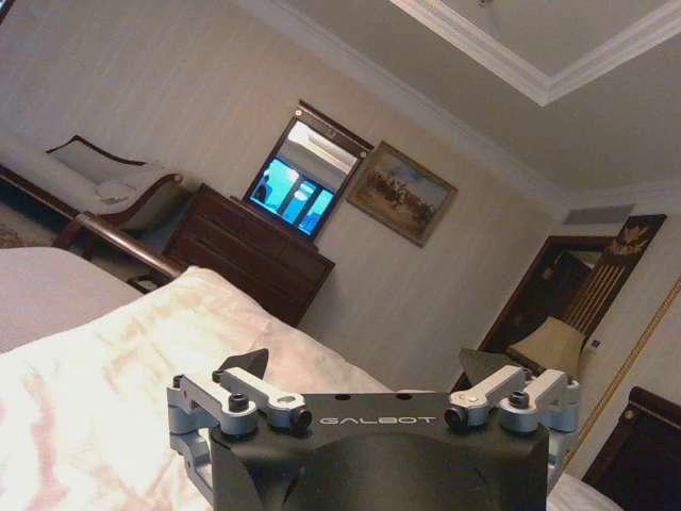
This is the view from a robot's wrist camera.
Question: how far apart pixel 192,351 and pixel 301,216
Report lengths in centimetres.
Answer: about 275.8cm

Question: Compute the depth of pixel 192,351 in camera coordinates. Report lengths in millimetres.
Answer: about 925mm

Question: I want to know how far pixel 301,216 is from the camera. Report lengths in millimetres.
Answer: about 3621mm

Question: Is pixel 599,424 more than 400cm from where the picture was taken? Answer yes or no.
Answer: no

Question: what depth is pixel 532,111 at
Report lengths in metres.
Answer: about 2.908m

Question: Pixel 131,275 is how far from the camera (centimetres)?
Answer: about 329.8cm

